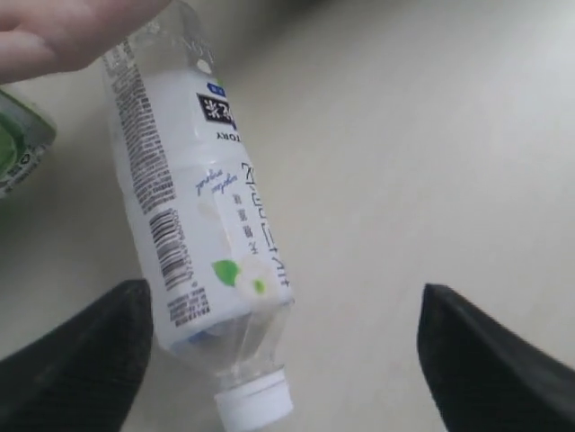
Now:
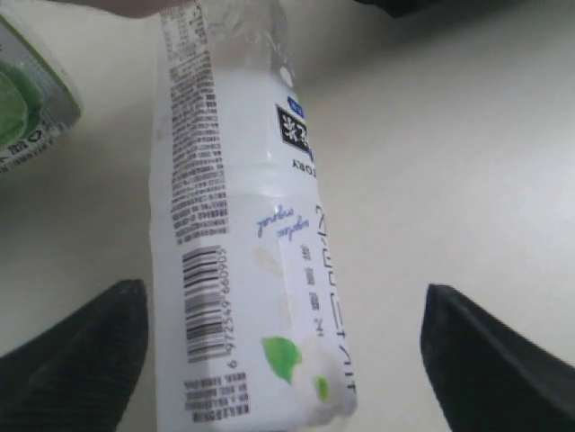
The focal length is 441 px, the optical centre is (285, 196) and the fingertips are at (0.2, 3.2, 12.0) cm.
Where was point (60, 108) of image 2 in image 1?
[39, 133]
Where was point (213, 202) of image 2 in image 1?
[161, 178]
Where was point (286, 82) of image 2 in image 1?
[204, 71]
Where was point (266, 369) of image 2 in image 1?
[217, 282]
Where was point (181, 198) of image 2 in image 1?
[139, 181]
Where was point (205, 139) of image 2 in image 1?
[147, 134]
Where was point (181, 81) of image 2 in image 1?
[121, 92]
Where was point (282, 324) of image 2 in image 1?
[224, 251]
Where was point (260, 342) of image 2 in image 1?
[210, 266]
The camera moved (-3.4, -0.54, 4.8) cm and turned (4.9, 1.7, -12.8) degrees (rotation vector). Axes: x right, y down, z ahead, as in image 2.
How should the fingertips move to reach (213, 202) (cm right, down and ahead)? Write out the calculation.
Match in image 1: (161, 178)
Lens distortion: small
Corrected for the turn = (161, 178) rotated by (-4.9, -1.7, 12.8) degrees = (150, 187)
Disparity in x = 150 - 213 = -63 px
Pixels from centre = 150 - 285 = -135 px
Depth = (focal length · move right - pixels from centre · move ahead) / disparity = (441 · (-3.4) - (-135) · 4.8) / (-63) = (-1499.4 - (-648)) / (-63) = -851.4 / (-63) = 13.5 cm
Right of the camera = (x - centre x) · depth / focal length = (213 - 285) · 13.5 / 441 = -2.2 cm
Down from the camera = (y - centre y) · depth / focal length = (202 - 196) · 13.5 / 441 = 0.2 cm
Offset = (right, down, depth) - fingertips = (-2.2, 0.2, 13.5) - (0.2, 3.2, 12.0) = (-2.4, -3.0, 1.5) cm
If I closed now, would that point be between the fingertips? no
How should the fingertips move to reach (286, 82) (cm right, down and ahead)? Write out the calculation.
Match in image 1: (204, 71)
Lens distortion: small
Corrected for the turn = (204, 71) rotated by (-4.9, -1.7, 12.8) degrees = (218, 94)
Disparity in x = 218 - 286 = -68 px
Pixels from centre = 218 - 285 = -67 px
Depth = (focal length · move right - pixels from centre · move ahead) / disparity = (441 · (-3.4) - (-67) · 4.8) / (-68) = (-1499.4 - (-321.6)) / (-68) = -1177.8 / (-68) = 17.3 cm
Right of the camera = (x - centre x) · depth / focal length = (286 - 285) · 17.3 / 441 = 0.0 cm
Down from the camera = (y - centre y) · depth / focal length = (82 - 196) · 17.3 / 441 = -4.5 cm
Offset = (right, down, depth) - fingertips = (0.0, -4.5, 17.3) - (0.2, 3.2, 12.0) = (-0.2, -7.7, 5.3) cm
If I closed now, would that point be between the fingertips? no
